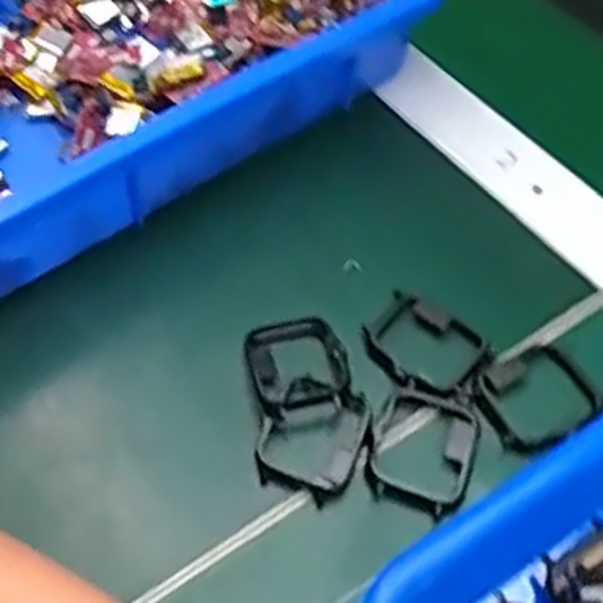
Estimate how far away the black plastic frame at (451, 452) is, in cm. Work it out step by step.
Edge pixels: (437, 395), (410, 505)
True size ≈ 4.2 cm
Apparent size = √((437 - 410)² + (505 - 395)²) = 113 px
Focal length ≈ 970 px
Distance = focal length · true size / apparent size = 970 · 4.2 / 113 = 36.1 cm
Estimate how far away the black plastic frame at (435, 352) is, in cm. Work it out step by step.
Edge pixels: (384, 310), (465, 383)
True size ≈ 4.4 cm
Apparent size = √((465 - 384)² + (383 - 310)²) = 109 px
Distance = focal length · true size / apparent size = 970 · 4.4 / 109 = 39.2 cm
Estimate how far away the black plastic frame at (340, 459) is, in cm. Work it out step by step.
Edge pixels: (316, 378), (316, 502)
True size ≈ 4.7 cm
Apparent size = 502 - 378 = 124 px
Distance = focal length · true size / apparent size = 970 · 4.7 / 124 = 36.8 cm
